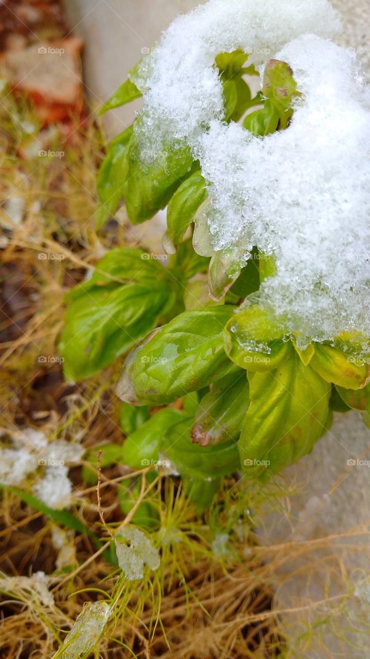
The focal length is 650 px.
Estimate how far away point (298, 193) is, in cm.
23.0
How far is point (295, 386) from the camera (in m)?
0.241
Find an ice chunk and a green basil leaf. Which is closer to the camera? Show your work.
Ice chunk: at (135, 552), depth ≈ 27.5 cm
Green basil leaf: at (113, 312), depth ≈ 31.4 cm
Compare the depths: 27.5 < 31.4
Answer: ice chunk
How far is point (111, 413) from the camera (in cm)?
43.7
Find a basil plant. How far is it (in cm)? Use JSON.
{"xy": [200, 320], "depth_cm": 25.5}
